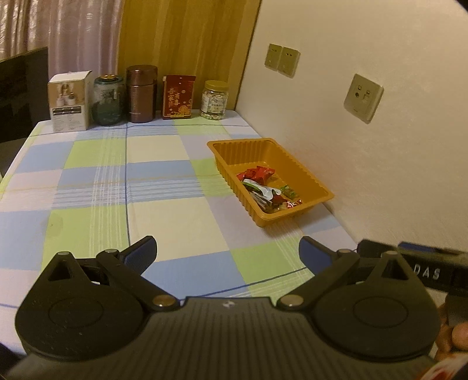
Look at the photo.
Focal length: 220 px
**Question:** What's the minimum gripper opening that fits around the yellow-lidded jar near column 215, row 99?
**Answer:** 10 cm

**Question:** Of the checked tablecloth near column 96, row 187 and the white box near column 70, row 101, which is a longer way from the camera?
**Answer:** The white box

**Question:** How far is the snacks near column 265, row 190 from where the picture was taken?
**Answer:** 46 cm

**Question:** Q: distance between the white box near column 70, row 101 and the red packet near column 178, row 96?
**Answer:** 38 cm

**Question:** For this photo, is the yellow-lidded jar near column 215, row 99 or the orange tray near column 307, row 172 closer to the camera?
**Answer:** The orange tray

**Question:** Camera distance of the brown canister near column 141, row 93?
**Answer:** 65 cm

